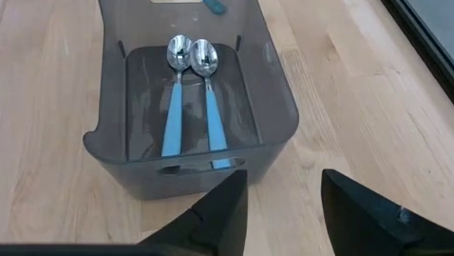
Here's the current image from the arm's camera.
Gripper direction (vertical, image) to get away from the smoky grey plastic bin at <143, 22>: down.
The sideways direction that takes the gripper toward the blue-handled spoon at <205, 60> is left.
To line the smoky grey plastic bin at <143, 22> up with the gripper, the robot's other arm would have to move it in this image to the right.
